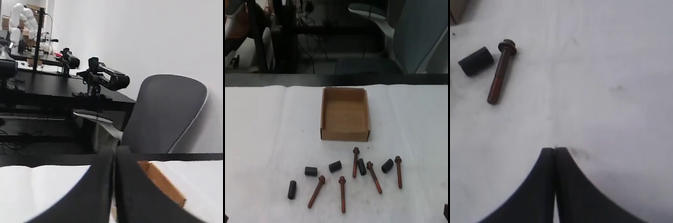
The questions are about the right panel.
What's the spatial distance between the bolt seen at x=500, y=72 and the sleeve seen at x=476, y=61? 31 millimeters
Which is at a greater distance from the camera, the bolt seen at x=500, y=72 or point x=516, y=163? The bolt seen at x=500, y=72
Which of point x=577, y=187 and the sleeve seen at x=476, y=61 is at the greater distance from the camera? The sleeve seen at x=476, y=61
Find the distance between point x=462, y=70 and the camera. 253 millimeters
What's the depth to point x=503, y=47? 246 millimeters
Point x=486, y=170 is how far from the camera? 191 millimeters
Find the depth of point x=476, y=60. 238 millimeters
Estimate the true distance between point x=476, y=60 and point x=577, y=187. 201 millimeters
